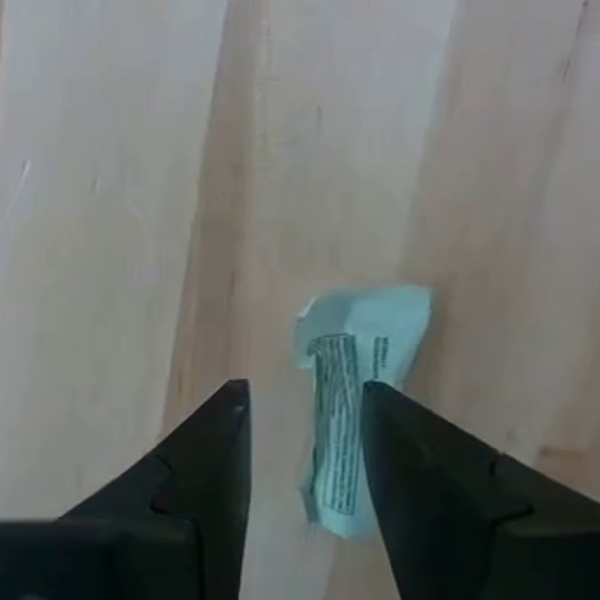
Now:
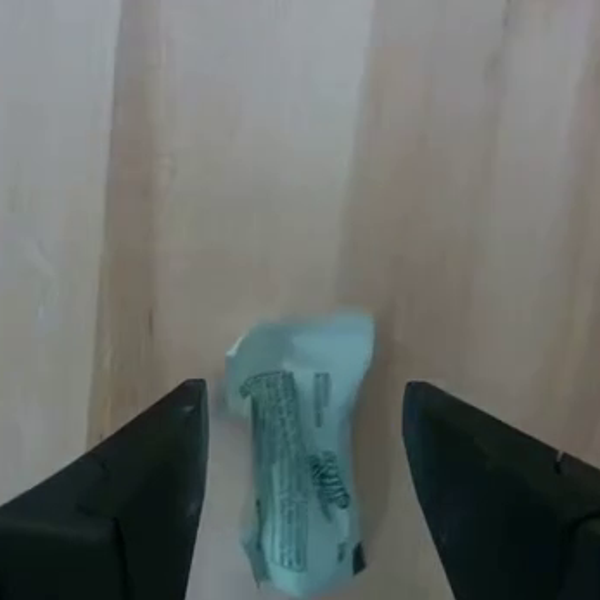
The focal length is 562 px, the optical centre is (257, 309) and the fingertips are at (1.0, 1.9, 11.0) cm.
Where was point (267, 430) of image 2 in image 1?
[329, 385]
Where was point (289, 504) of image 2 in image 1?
[344, 452]
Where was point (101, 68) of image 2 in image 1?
[206, 58]
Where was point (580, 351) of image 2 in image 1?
out of view
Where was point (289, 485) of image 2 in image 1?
[345, 435]
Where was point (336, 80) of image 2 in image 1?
[415, 75]
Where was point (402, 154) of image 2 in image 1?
[470, 145]
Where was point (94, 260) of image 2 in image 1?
[186, 226]
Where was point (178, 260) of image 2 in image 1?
[263, 231]
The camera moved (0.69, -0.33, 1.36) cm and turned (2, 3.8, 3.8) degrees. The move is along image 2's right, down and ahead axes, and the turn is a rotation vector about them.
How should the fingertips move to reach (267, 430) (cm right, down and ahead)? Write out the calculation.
In image 1: (329, 385)
Lens distortion: small
Without the rotation = (329, 385) rotated by (-2, -3.8, -3.8) degrees = (297, 401)
Parallax in x = 297 − 267 = 30 px
Pixels from centre = 297 − 257 = 40 px
Depth = (focal length × move right − pixels from centre × move ahead) ÷ parallax = (562 × 0.69 − 40 × 1.36) ÷ 30 = (387.78 − 54.4) ÷ 30 = 333.38 ÷ 30 = 11.1 cm
Right of the camera = (x − centre x) × depth ÷ focal length = (267 − 257) × 11.1 ÷ 562 = 0.2 cm
Down from the camera = (y − centre y) × depth ÷ focal length = (430 − 309) × 11.1 ÷ 562 = 2.4 cm
Offset = (right, down, depth) − fingertips = (0.2, 2.4, 11.1) − (1.0, 1.9, 11.0) = (-0.8, 0.5, 0.1) cm
Would closing now pinch that exact spot? yes
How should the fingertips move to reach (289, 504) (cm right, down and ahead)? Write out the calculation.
In image 1: (344, 452)
Lens distortion: small
Without the rotation = (344, 452) rotated by (-2, -3.8, -3.8) degrees = (317, 467)
Parallax in y = 467 − 504 = -37 px
Pixels from centre = 467 − 309 = 158 px
Depth = (focal length × move down − pixels from centre × move ahead) ÷ parallax = (562 × (-0.33) − 158 × 1.36) ÷ (-37) = (-185.46 − 214.88) ÷ (-37) = -400.34 ÷ (-37) = 10.8 cm
Right of the camera = (x − centre x) × depth ÷ focal length = (289 − 257) × 10.8 ÷ 562 = 0.6 cm
Down from the camera = (y − centre y) × depth ÷ focal length = (504 − 309) × 10.8 ÷ 562 = 3.7 cm
Offset = (right, down, depth) − fingertips = (0.6, 3.7, 10.8) − (1.0, 1.9, 11.0) = (-0.4, 1.8, -0.2) cm
Would closing now pinch that exact spot? maybe
